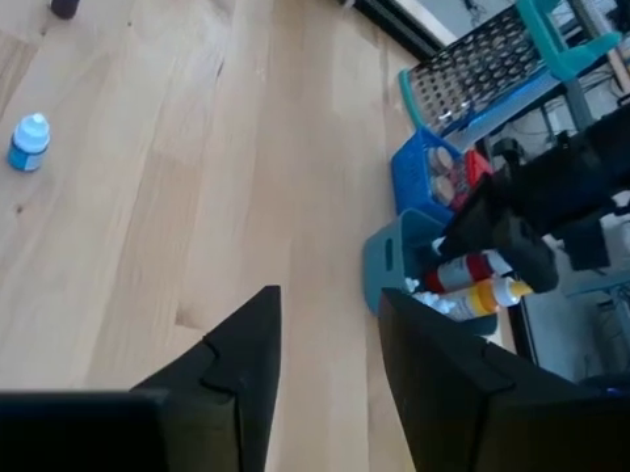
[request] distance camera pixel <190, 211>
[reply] 33.2 cm
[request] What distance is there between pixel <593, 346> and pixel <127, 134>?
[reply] 353.5 cm
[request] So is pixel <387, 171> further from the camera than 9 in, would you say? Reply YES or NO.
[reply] YES
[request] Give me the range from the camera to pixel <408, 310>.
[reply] 9.1 cm
